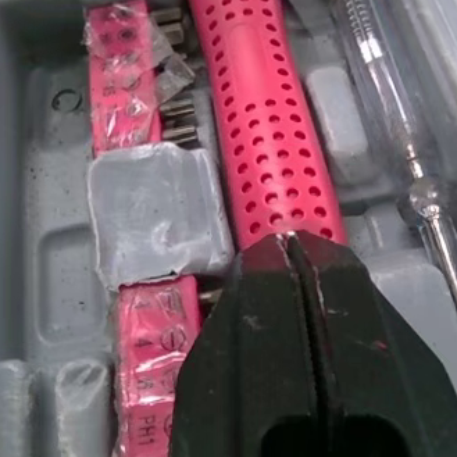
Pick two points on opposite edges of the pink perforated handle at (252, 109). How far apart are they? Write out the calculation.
Real size ≈ 2.1 cm
Opposite edges: (216, 118), (304, 98)
Size in pixels = √((304 - 216)² + (118 - 98)²) = 90 px
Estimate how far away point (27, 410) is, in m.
0.10
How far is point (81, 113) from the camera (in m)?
0.14
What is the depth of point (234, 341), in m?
0.07
